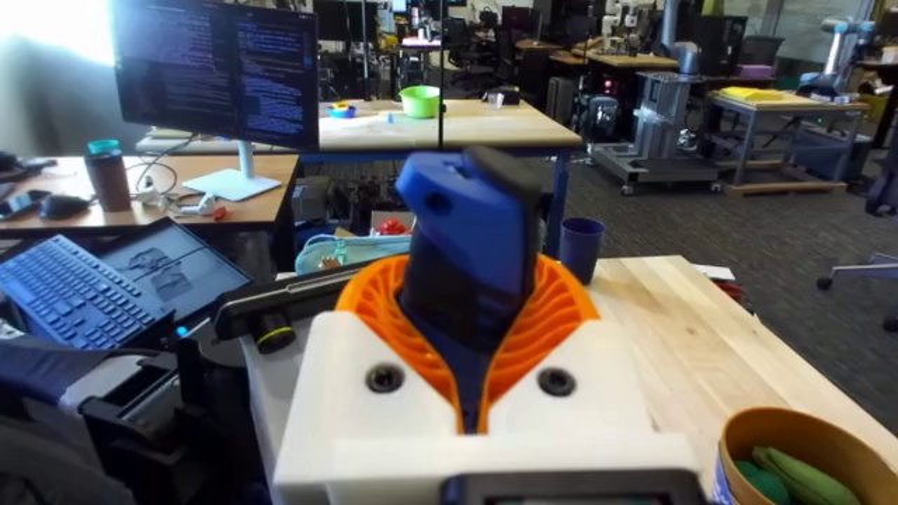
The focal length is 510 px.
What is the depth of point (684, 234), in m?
3.041
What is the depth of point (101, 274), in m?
0.775
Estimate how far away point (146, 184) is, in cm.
140.6
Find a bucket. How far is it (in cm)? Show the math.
Location: (418, 97)
Edge pixels: (401, 102), (438, 102)
Apparent size = 438 - 401 = 37 px
True size: about 16.3 cm
Distance from the camera = focal length * true size / apparent size = 510 * 16.3 / 37 = 224.7 cm
